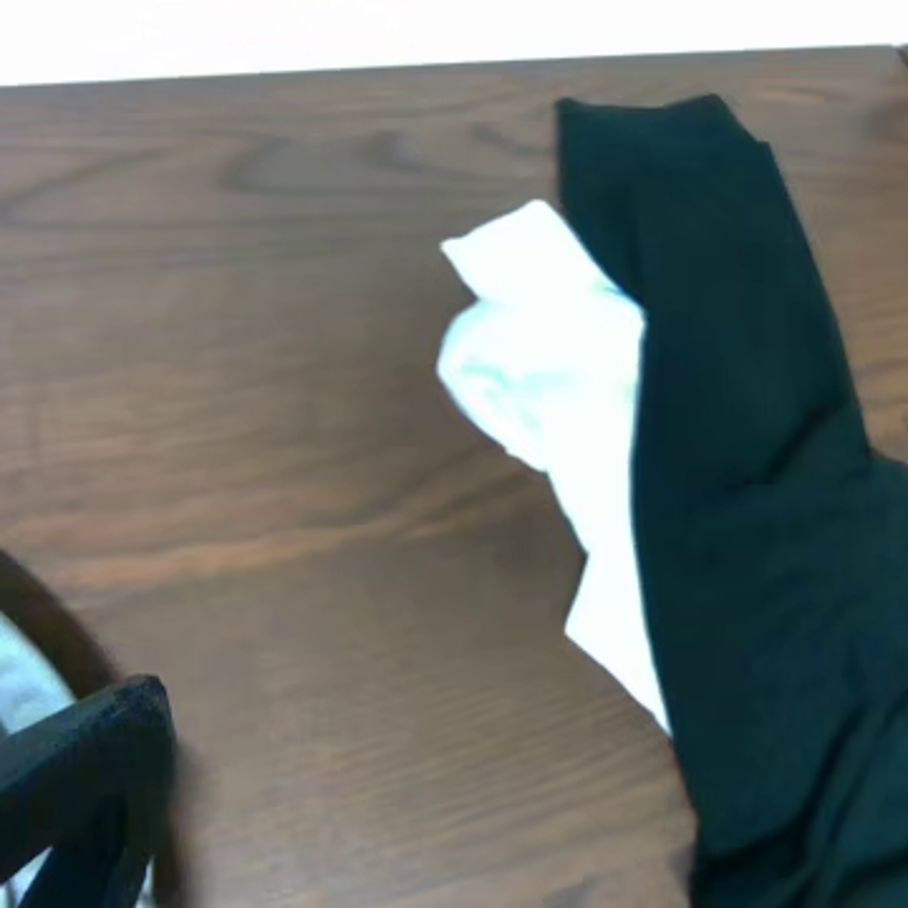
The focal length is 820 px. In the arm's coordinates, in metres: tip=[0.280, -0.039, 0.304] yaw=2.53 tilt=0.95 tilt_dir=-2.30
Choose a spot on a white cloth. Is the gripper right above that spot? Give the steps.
White cloth: at (541, 344)
Going straight down, the gripper lands at: (465, 863)
Offset right in the picture: about 0.024 m
Offset up in the picture: about 0.267 m
Picture right, in the arm's axes = (cos(yaw), sin(yaw)) = (cos(2.53), sin(2.53)) = (-0.819, 0.574)
Picture up, in the arm's axes = (-sin(yaw), cos(yaw)) = (-0.574, -0.819)
Move = offset right * picture right + offset up * picture up = 0.024 * (-0.819, 0.574) + 0.267 * (-0.574, -0.819) = (-0.173, -0.205) m
Goal = tip + move = (0.280, -0.039) + (-0.173, -0.205) = (0.107, -0.244) m
Length of the move = sqrt((-0.173)^2 + (-0.205)^2) = 0.268 m
Lined up (within 0.02 m)? 0.268 >= 0.02, so no
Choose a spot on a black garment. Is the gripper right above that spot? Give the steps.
Black garment: at (843, 621)
Going straight down, the gripper lands at: (465, 863)
Offset right in the picture: about 0.170 m
Offset up in the picture: about 0.104 m
Picture right, in the arm's axes = (cos(yaw), sin(yaw)) = (cos(2.53), sin(2.53)) = (-0.819, 0.574)
Picture up, in the arm's axes = (-sin(yaw), cos(yaw)) = (-0.574, -0.819)
Move = offset right * picture right + offset up * picture up = 0.170 * (-0.819, 0.574) + 0.104 * (-0.574, -0.819) = (-0.199, 0.012) m
Goal = tip + move = (0.280, -0.039) + (-0.199, 0.012) = (0.081, -0.027) m
Length of the move = sqrt((-0.199)^2 + 0.012^2) = 0.199 m
Lined up (within 0.02 m)? 0.199 >= 0.02, so no
